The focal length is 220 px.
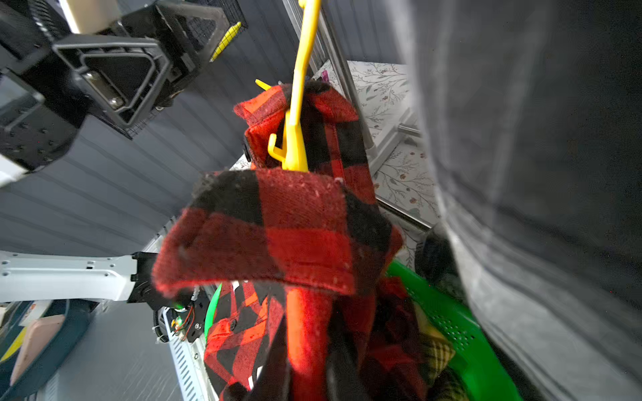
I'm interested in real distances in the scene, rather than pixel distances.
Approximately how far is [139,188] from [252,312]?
0.583 metres

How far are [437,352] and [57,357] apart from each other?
946 millimetres

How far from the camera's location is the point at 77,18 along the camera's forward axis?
17.7 cm

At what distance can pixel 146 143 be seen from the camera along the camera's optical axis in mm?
632

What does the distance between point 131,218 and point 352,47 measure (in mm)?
832

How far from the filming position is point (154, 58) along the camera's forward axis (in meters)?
0.161

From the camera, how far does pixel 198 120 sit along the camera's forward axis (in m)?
0.689

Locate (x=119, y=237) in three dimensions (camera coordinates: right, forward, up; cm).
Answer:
(-58.2, 68.4, -11.5)

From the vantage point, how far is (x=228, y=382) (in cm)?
27.2

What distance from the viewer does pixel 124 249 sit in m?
0.704

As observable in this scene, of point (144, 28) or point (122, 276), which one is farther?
point (122, 276)

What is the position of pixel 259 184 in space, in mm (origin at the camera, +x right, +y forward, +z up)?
(-16, 72, 4)

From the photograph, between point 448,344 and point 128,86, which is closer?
point 128,86

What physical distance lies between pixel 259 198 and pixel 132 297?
0.503 meters

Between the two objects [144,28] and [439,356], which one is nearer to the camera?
[144,28]

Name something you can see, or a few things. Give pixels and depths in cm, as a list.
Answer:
- red clothespin (305, 330): 6.9 cm

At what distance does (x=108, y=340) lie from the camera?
1.957 feet

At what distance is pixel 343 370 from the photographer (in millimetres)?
63
